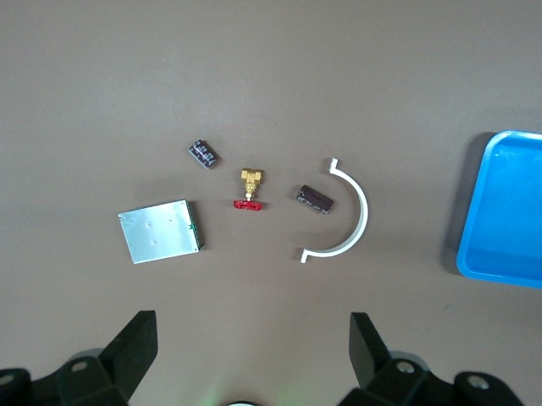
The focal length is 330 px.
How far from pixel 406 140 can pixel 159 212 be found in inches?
17.90

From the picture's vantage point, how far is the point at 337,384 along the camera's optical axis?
2.227 feet

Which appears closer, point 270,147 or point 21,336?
point 270,147

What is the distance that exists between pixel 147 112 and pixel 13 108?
253mm

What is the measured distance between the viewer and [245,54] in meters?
0.56

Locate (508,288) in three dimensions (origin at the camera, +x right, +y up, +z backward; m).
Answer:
(0.446, -0.156, -0.618)

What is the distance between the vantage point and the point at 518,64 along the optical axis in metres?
0.54

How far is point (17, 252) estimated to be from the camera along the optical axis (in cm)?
65.8

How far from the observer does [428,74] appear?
1.810 feet

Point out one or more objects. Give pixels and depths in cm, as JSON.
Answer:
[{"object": "flat metal box", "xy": [162, 231], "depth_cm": 59.3}, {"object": "blue tray", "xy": [507, 253], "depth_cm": 60.2}, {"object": "red handle", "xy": [247, 205], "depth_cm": 57.2}]

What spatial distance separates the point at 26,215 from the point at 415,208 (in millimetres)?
747

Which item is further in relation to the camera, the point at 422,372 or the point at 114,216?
the point at 114,216

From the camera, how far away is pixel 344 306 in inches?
25.33

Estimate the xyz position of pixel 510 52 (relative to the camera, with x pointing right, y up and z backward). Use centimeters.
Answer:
(39.1, 25.6, -53.9)

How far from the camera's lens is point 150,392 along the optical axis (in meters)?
0.71

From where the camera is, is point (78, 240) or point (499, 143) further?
point (78, 240)

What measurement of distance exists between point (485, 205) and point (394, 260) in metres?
0.19

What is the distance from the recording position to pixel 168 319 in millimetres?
670
